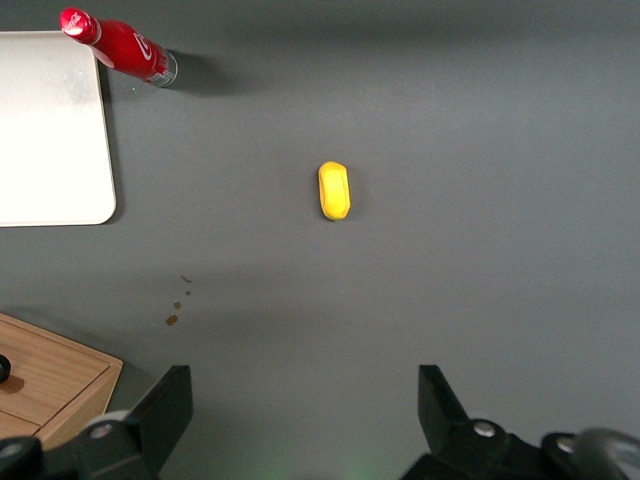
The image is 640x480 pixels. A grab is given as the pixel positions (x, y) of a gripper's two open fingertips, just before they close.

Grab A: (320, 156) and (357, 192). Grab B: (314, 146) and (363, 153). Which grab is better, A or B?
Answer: A

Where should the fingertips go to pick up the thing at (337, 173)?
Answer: [[313, 191], [354, 188]]

